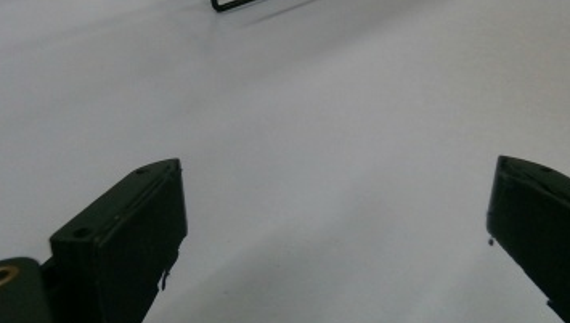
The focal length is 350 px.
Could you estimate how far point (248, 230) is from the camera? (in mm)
Somewhere near 144mm.
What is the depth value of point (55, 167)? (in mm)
I'd say 160mm.
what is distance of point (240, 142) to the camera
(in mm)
It's 172mm away.
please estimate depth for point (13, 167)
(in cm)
16.0cm.
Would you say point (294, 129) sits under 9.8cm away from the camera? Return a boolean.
false
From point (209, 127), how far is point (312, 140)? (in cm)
Approximately 5.2cm.
